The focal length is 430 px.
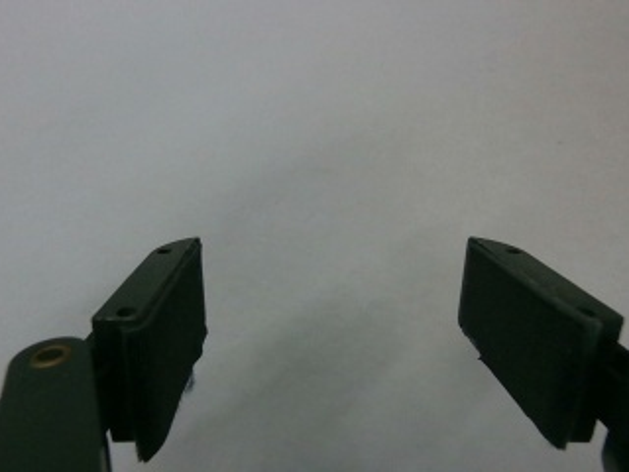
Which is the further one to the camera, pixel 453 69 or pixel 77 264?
pixel 453 69

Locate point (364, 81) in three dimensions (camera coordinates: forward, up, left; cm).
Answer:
(17.6, 6.3, -2.0)

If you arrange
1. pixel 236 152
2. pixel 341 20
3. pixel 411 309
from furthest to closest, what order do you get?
1. pixel 341 20
2. pixel 236 152
3. pixel 411 309

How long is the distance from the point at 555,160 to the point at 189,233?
13.2 centimetres

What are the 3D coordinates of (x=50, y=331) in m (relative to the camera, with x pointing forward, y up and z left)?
(0.135, -0.031, 0.086)

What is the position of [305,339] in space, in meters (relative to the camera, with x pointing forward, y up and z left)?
(0.130, -0.031, 0.003)

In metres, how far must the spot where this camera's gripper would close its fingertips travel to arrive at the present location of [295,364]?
0.04

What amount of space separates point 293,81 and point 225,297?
0.10 metres

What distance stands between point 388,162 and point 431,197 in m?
0.02

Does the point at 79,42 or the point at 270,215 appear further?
the point at 79,42

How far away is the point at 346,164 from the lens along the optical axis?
0.16 meters

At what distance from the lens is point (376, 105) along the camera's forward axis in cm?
17.0

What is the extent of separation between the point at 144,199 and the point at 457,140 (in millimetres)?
118

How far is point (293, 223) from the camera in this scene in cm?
14.8

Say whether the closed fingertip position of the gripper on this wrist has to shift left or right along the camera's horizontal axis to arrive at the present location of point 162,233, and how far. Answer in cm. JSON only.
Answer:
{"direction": "left", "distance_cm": 5.9}

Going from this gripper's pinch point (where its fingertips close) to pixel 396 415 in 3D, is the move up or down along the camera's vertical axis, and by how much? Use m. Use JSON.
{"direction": "down", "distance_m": 0.042}

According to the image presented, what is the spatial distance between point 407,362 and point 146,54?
0.17 m

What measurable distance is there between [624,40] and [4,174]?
0.842 feet

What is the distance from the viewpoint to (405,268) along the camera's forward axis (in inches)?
5.45

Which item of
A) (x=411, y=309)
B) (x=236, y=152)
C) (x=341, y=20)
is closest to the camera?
(x=411, y=309)

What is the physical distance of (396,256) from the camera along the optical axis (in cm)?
14.0

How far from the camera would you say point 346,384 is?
123 mm

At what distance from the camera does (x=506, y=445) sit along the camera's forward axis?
115 millimetres

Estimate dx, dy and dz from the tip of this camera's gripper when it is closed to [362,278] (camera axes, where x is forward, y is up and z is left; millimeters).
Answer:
(24, -6, -10)

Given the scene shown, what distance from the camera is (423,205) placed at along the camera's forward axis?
0.487 feet

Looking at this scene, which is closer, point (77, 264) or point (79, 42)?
point (77, 264)

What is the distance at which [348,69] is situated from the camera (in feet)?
0.59
